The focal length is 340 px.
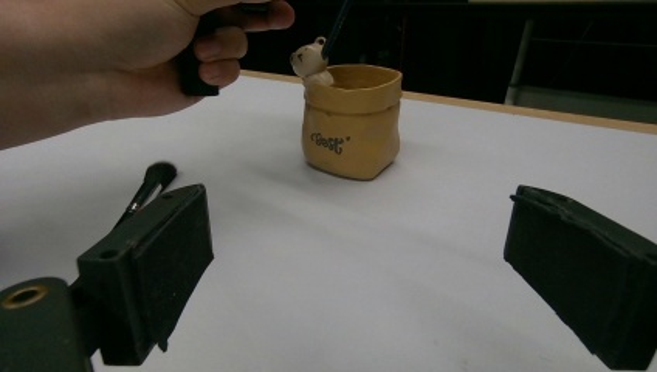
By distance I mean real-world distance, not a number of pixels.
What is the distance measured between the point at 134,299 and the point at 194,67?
189 millimetres

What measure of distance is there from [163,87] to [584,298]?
0.766ft

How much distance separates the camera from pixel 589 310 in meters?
0.07

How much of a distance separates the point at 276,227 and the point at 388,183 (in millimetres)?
99

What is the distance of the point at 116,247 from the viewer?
6.3 cm

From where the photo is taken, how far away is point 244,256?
0.21m

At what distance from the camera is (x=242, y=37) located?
0.23 meters

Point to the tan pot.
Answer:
(352, 120)

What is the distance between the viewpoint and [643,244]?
0.220 ft

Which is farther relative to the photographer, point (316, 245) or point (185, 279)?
point (316, 245)

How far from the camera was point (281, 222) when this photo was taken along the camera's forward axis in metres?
0.24

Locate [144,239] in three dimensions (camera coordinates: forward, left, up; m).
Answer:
(0.067, 0.037, -0.011)

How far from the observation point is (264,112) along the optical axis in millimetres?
442

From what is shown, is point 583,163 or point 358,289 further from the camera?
point 583,163

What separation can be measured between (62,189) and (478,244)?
342mm

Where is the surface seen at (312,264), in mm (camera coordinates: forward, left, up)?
(203, 9, -47)

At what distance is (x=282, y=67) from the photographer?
1586 millimetres

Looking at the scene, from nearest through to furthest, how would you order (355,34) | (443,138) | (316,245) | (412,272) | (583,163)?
(412,272), (316,245), (583,163), (443,138), (355,34)
